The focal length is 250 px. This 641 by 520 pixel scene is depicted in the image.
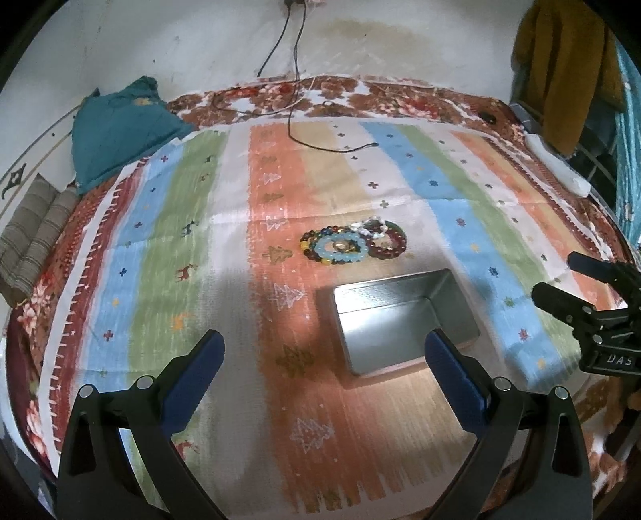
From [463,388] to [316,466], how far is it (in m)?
0.193

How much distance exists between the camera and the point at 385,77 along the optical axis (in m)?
0.819

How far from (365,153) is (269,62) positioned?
0.653m

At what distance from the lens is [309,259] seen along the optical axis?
1.104 ft

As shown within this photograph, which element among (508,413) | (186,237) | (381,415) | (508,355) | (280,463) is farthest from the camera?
(186,237)

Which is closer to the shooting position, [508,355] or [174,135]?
[508,355]

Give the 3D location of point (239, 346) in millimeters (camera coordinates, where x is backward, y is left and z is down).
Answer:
(-251, 94, 91)

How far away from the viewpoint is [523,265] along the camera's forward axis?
0.353 m

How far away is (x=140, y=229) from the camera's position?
1.171 feet

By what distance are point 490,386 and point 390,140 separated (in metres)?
0.647

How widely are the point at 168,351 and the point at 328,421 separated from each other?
20.0 centimetres

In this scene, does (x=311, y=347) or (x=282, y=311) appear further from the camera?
(x=282, y=311)

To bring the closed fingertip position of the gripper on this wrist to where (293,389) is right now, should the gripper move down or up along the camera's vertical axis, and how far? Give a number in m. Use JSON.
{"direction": "down", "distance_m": 0.093}

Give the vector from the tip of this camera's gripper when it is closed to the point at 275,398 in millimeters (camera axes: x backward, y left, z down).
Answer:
(-89, 50, 101)

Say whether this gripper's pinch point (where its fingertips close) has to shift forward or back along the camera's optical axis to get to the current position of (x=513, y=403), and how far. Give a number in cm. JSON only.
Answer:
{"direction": "back", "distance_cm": 8.0}

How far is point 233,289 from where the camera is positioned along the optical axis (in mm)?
297

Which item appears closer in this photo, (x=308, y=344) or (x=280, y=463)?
(x=280, y=463)

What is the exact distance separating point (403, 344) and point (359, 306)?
0.071 metres

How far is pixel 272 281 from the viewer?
0.308 m

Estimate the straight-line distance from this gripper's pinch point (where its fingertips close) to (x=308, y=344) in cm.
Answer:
14.3

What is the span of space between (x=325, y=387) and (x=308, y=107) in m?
0.794

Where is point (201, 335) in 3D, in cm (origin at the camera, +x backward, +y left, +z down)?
(-25.7, 14.6, 8.4)

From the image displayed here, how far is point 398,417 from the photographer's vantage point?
21.3 cm

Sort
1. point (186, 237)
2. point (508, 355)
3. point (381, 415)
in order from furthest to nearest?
point (186, 237)
point (508, 355)
point (381, 415)

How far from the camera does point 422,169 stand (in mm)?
502

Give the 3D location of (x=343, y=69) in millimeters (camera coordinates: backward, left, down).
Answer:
(-784, -78, -806)

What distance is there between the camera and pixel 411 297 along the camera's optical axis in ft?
0.935
